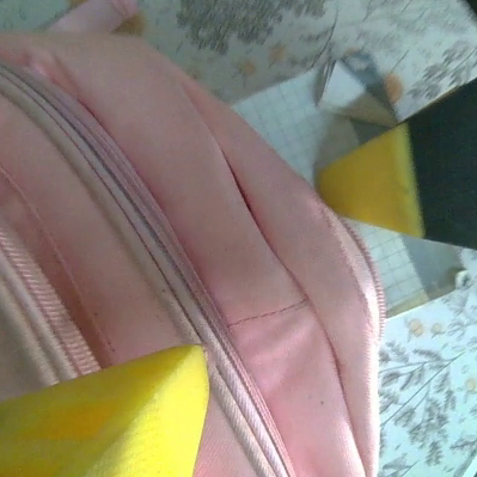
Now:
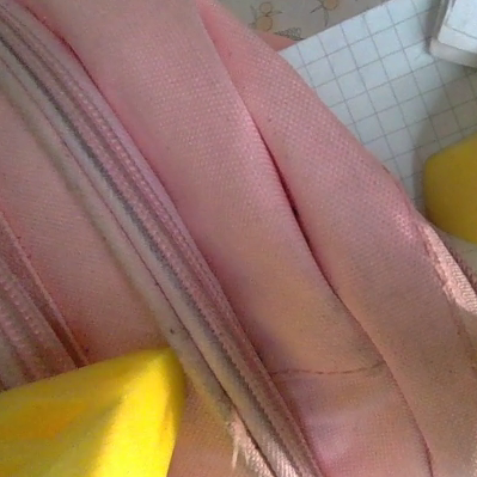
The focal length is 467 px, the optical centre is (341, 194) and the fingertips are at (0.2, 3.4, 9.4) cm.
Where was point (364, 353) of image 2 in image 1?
[293, 293]
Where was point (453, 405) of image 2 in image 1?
[349, 322]
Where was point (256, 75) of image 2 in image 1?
[222, 125]
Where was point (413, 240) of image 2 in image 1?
[320, 219]
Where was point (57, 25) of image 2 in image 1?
[80, 94]
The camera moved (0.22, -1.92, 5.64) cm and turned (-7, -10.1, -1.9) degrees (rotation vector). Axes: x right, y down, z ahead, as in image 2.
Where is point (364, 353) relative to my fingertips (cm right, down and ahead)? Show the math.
Match in image 1: (293, 293)
Lens distortion: small
With the camera's turn undone = (293, 293) rotated by (7, 10.1, 1.9) degrees = (374, 234)
Disparity in y = 234 - 353 = -119 px
Pixels from centre = 234 - 194 = 40 px
Depth = (focal length * move down - pixels from centre * move ahead) / disparity = (467 * (-1.92) - 40 * 5.64) / (-119) = (-896.64 - 225.6) / (-119) = -1122.24 / (-119) = 9.4 cm
Right of the camera = (x - centre x) * depth / focal length = (364 - 341) * 9.4 / 467 = 0.5 cm
Down from the camera = (y - centre y) * depth / focal length = (353 - 194) * 9.4 / 467 = 3.2 cm
From the fingertips = (right, down, depth) - fingertips = (0.5, 3.2, 9.4) - (0.2, 3.4, 9.4) = (0.3, -0.2, 0.0) cm
Between the fingers? yes
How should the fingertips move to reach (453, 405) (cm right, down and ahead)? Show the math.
Match in image 1: (349, 322)
Lens distortion: small
With the camera's turn undone = (349, 322) rotated by (7, 10.1, 1.9) degrees = (428, 265)
Disparity in y = 265 - 405 = -140 px
Pixels from centre = 265 - 194 = 71 px
Depth = (focal length * move down - pixels from centre * move ahead) / disparity = (467 * (-1.92) - 71 * 5.64) / (-140) = (-896.64 - 400.44) / (-140) = -1297.08 / (-140) = 9.3 cm
Right of the camera = (x - centre x) * depth / focal length = (453 - 341) * 9.3 / 467 = 2.2 cm
Down from the camera = (y - centre y) * depth / focal length = (405 - 194) * 9.3 / 467 = 4.2 cm
From the fingertips = (right, down, depth) - fingertips = (2.2, 4.2, 9.3) - (0.2, 3.4, 9.4) = (2.0, 0.8, -0.1) cm
Between the fingers? maybe
